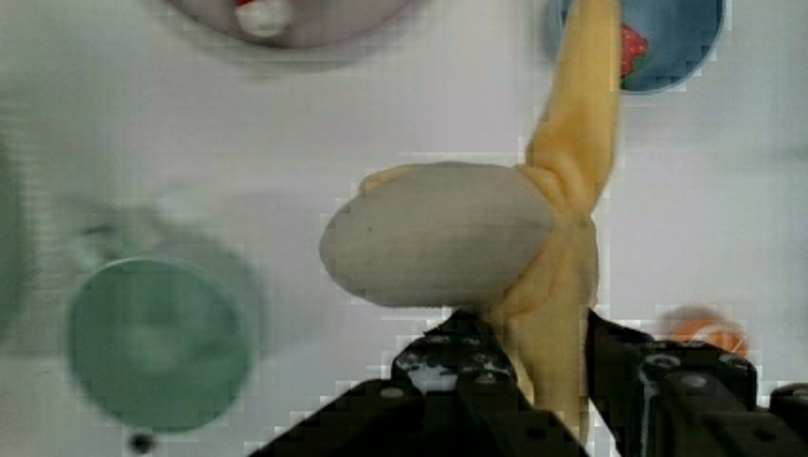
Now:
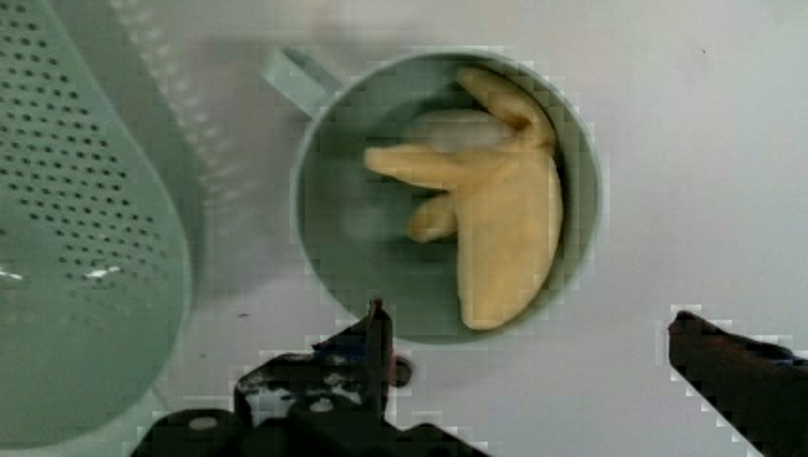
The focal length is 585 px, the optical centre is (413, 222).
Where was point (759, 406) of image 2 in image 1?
on the gripper
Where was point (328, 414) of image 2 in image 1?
on the gripper
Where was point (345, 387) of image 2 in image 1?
on the gripper
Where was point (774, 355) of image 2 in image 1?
on the gripper
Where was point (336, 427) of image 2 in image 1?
on the gripper
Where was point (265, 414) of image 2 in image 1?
on the gripper
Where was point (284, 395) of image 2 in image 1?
on the gripper
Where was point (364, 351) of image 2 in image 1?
on the gripper
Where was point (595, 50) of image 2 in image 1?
out of view
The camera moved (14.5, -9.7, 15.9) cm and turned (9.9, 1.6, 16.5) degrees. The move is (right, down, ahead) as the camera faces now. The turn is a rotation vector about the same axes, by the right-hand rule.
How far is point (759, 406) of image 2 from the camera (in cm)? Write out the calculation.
Match in image 1: it moves with the camera, so can't triangulate
Estimated depth: about 12.6 cm
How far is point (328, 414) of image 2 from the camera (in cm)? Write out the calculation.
Match in image 1: it moves with the camera, so can't triangulate
Estimated depth: about 9.7 cm
